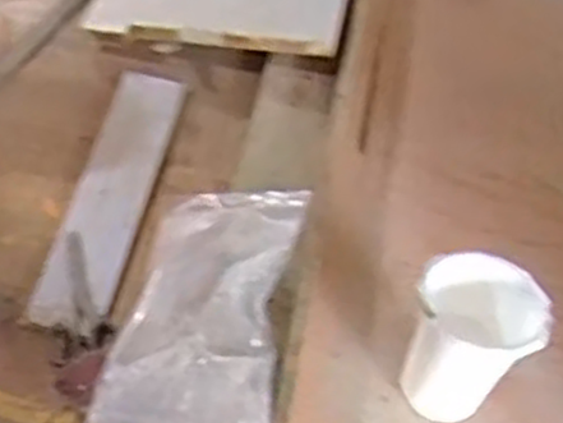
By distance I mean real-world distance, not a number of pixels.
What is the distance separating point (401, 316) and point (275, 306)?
124mm

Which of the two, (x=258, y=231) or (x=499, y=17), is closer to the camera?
(x=258, y=231)

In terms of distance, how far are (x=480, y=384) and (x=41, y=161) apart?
46.8 cm

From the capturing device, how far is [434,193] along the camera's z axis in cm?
101.1

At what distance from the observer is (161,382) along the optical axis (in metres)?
0.758

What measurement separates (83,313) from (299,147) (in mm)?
300

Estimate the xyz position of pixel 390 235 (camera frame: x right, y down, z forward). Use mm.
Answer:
(101, 23, 972)

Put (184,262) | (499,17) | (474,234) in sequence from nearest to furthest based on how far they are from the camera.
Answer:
(184,262)
(474,234)
(499,17)

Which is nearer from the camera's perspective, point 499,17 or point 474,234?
point 474,234

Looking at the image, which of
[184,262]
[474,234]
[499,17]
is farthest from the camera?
[499,17]

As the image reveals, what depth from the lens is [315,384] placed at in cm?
81.0

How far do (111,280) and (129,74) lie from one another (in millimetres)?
287

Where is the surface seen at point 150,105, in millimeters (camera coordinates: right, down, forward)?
(-138, -112, 1008)

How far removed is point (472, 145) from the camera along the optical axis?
40.92 inches

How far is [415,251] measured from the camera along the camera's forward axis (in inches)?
38.00

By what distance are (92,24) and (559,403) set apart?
612 millimetres

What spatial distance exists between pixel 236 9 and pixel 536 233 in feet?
1.302

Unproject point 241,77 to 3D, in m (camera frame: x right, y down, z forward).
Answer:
(-0.045, -0.149, 1.085)

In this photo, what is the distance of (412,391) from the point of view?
0.813 metres

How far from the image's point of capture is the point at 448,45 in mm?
1123

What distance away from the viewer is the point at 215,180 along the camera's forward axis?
96.1 cm

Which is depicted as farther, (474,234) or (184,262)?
(474,234)

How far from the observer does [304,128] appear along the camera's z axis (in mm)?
1018
